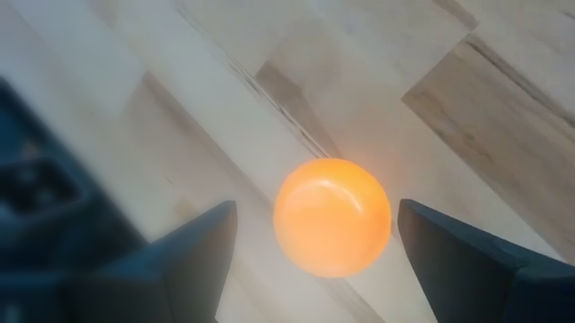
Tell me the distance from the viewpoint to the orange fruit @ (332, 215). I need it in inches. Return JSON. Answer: {"answer_in": 4.2}
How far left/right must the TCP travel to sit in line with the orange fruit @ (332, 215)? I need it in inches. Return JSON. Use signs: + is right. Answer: {"right_in": 0.2}
